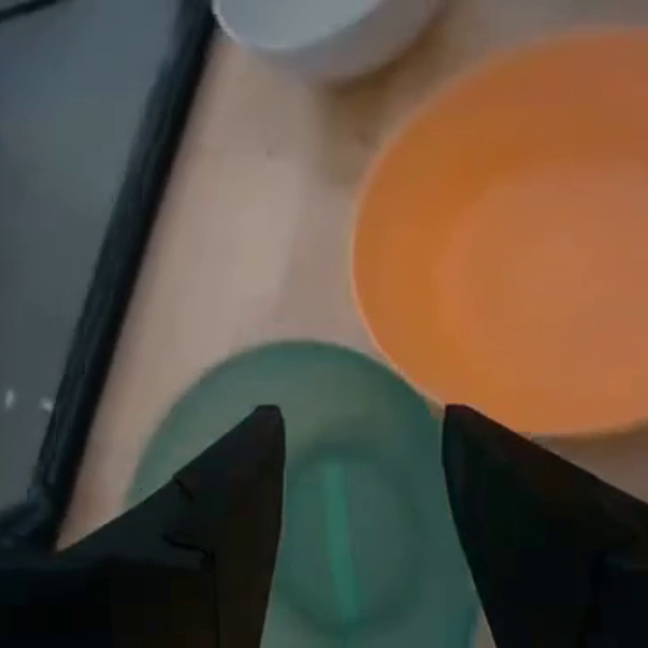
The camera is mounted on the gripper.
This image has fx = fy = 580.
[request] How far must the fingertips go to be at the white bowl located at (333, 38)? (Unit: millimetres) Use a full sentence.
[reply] The white bowl located at (333, 38) lies roughly 264mm from the fingertips.
